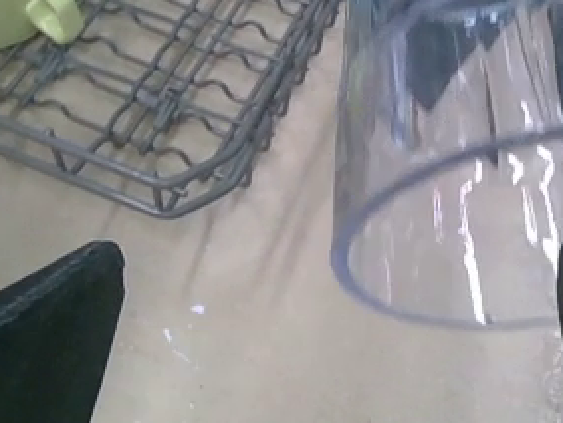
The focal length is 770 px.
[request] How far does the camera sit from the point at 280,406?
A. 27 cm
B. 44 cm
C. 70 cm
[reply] B.
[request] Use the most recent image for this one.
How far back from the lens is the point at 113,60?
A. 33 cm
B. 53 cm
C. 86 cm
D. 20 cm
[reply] B.
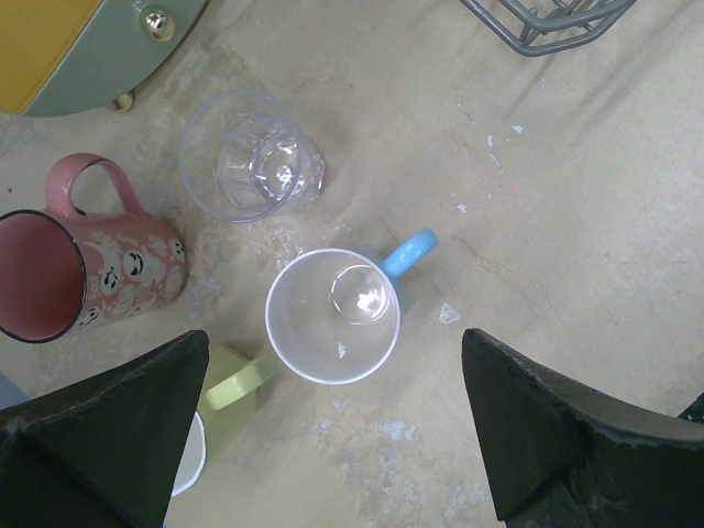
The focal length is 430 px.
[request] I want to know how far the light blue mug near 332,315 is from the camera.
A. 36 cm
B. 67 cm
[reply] A.
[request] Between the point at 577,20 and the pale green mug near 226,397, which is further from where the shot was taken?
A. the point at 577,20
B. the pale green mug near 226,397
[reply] B.
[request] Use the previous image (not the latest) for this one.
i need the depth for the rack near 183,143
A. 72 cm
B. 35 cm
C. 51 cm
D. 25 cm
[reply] C.
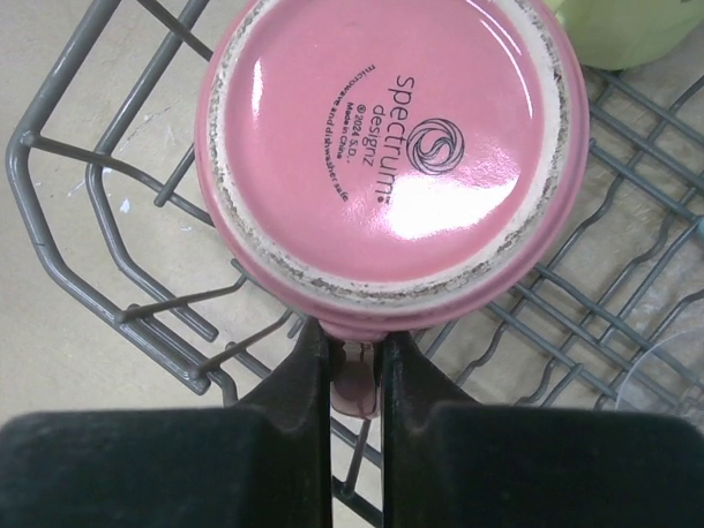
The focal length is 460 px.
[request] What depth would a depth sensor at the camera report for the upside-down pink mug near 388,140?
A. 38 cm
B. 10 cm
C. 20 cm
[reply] B.
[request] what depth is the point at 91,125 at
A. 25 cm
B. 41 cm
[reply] A.
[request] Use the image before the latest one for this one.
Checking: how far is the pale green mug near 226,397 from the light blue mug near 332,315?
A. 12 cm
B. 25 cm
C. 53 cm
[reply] A.
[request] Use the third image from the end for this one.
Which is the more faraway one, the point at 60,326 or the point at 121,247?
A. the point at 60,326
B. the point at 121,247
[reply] B.
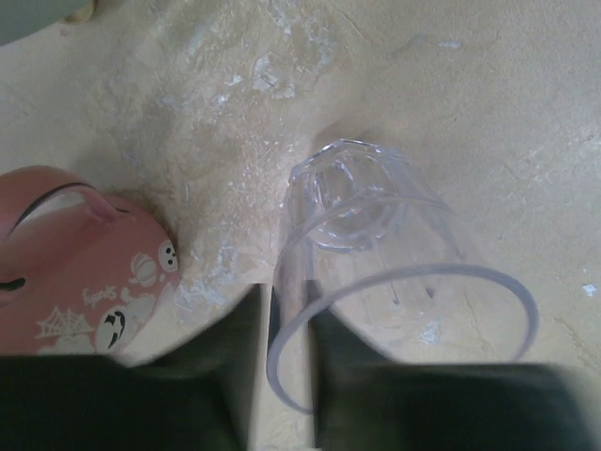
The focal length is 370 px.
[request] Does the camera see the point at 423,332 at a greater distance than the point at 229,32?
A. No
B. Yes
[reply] B.
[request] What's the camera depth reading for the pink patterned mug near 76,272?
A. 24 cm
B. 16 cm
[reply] B.
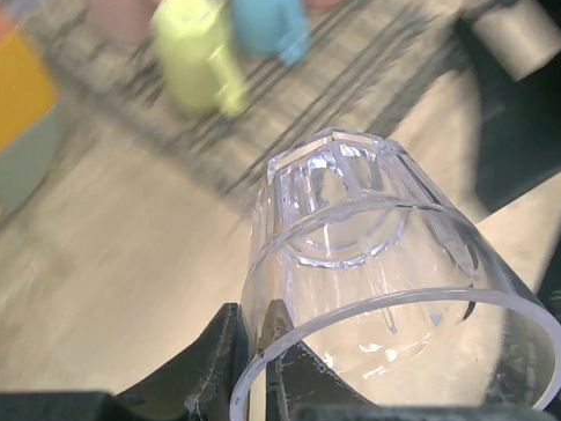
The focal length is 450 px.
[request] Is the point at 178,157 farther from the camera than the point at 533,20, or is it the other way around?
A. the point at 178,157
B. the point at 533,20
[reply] A.
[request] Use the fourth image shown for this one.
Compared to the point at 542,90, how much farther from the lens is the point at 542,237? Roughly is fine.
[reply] 3 cm
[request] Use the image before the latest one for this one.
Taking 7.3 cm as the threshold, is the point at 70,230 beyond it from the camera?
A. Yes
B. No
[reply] A.
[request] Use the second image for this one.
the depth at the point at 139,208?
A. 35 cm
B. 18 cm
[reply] A.
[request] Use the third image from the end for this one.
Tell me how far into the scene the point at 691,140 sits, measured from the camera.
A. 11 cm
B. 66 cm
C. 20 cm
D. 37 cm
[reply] C.
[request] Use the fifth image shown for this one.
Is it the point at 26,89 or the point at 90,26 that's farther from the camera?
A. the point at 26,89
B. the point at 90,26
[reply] B.
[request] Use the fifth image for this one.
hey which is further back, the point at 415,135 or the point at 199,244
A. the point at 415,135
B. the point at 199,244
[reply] A.
